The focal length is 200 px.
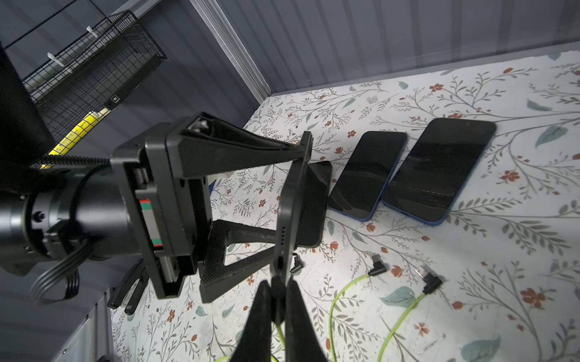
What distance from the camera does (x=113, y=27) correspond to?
44.4 centimetres

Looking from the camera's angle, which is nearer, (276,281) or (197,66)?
(276,281)

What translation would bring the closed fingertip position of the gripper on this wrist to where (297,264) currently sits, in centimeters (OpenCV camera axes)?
(2.2, 6.3, 18.9)

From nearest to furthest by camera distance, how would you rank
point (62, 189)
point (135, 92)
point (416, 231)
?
1. point (62, 189)
2. point (416, 231)
3. point (135, 92)

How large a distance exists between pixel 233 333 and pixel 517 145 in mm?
412

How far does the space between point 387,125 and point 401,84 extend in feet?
0.34

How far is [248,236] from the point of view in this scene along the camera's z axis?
180 mm

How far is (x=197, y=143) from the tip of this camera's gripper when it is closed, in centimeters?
7.8

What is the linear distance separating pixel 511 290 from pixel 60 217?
326 millimetres

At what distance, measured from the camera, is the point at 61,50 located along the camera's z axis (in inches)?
16.11

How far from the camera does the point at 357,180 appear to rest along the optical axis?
0.31m

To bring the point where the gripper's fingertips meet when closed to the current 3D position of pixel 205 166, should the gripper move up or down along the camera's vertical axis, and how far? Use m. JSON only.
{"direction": "up", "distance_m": 0.056}

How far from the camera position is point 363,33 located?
1.391ft

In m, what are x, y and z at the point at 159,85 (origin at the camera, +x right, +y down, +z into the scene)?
(-0.334, -0.236, 0.558)

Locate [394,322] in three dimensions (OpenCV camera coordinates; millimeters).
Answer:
(112, 134, 200)

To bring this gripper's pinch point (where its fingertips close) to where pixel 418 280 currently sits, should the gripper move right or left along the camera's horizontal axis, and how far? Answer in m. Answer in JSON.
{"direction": "right", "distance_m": 0.141}

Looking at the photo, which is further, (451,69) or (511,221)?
(451,69)

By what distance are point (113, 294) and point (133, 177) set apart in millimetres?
465

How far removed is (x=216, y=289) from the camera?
0.14 metres

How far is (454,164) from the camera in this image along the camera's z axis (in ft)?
0.81

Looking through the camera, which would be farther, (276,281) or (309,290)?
(309,290)

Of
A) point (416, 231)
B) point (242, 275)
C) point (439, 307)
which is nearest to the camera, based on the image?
point (242, 275)

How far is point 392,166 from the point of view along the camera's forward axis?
11.38 inches

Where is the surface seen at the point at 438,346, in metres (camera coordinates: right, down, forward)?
(0.137, 0.137, 0.177)

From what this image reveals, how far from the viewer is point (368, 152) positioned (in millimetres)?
325

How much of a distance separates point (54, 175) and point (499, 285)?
339 millimetres

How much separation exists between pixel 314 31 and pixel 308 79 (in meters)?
0.14
